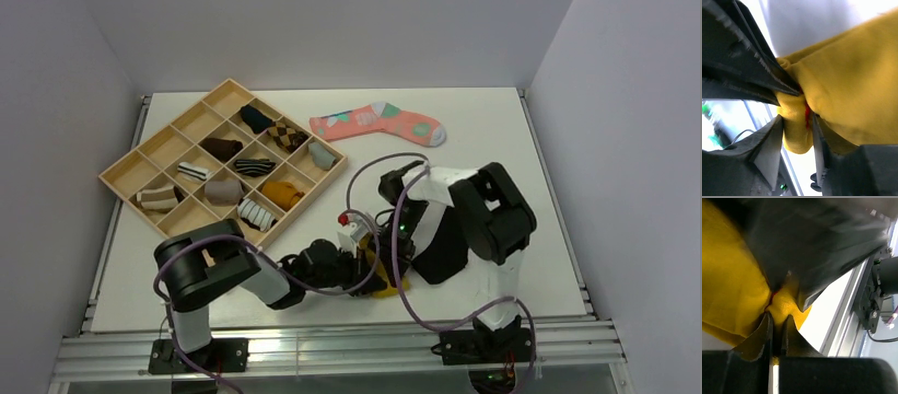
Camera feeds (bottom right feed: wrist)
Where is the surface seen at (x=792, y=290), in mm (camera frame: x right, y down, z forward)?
(-6, -4, 142)

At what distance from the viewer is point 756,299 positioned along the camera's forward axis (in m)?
0.139

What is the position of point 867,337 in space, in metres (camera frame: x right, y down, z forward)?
(0.104, 0.065, 0.293)

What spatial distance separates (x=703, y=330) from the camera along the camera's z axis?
0.118 metres

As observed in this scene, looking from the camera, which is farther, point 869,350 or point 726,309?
point 869,350

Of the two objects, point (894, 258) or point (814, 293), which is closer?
point (814, 293)

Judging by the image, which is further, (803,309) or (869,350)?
(869,350)

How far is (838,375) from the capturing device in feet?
0.104

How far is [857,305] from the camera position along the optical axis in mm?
272

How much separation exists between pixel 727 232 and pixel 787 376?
12.7cm

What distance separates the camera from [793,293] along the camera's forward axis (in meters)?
0.141

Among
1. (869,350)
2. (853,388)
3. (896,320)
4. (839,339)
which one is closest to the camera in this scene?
(853,388)

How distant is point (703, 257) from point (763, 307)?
54 mm

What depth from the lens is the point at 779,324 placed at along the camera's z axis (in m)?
0.121

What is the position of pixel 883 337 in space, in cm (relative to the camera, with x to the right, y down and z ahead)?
(14.9, 7.4, 34.5)

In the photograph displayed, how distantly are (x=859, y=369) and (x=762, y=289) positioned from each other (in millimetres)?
119

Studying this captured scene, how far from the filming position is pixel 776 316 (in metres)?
0.133

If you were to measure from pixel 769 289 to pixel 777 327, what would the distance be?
0.042 metres

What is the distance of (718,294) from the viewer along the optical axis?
0.123 metres

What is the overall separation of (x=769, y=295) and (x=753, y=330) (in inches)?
1.19

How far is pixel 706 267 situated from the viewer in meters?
0.119

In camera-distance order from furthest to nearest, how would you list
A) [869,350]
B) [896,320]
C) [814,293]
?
[896,320] > [869,350] > [814,293]

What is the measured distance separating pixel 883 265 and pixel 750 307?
0.837ft
